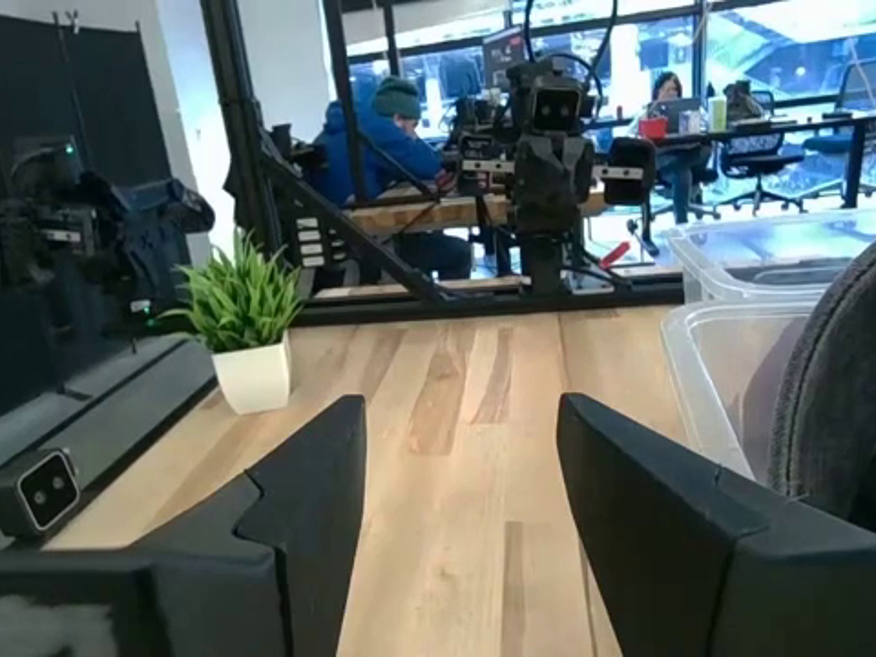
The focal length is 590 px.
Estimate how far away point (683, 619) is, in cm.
6.7
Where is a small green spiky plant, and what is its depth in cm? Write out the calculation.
Location: (243, 309)
Endpoints: (191, 266), (284, 331)
Size in the image = √((284 - 191)² + (331 - 266)²) = 113 px
True size ≈ 10.2 cm
Distance from the camera = focal length × true size / size in the image = 590 × 10.2 / 113 = 53.3 cm
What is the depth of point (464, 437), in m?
0.487
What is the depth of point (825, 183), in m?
3.549
